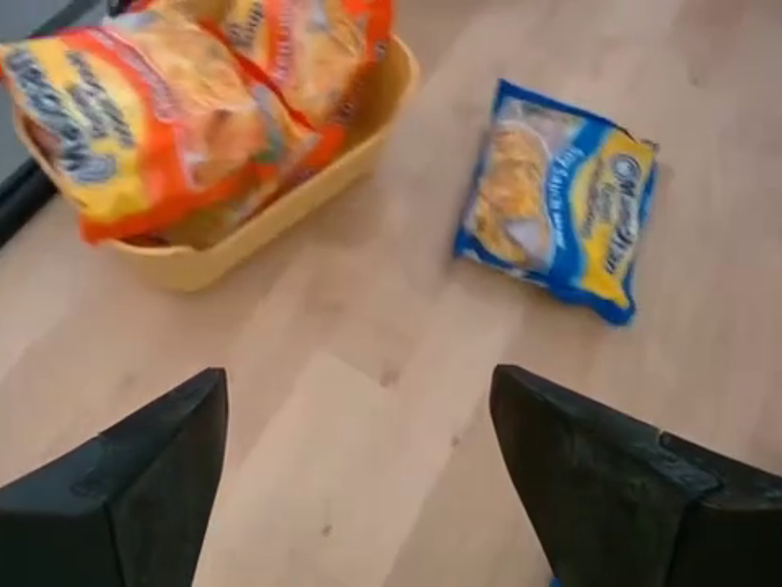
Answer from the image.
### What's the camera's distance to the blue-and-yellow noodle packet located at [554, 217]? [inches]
The camera is 12.4 inches from the blue-and-yellow noodle packet located at [554, 217].

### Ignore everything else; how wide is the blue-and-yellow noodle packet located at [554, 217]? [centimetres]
Something like 11.0 centimetres.

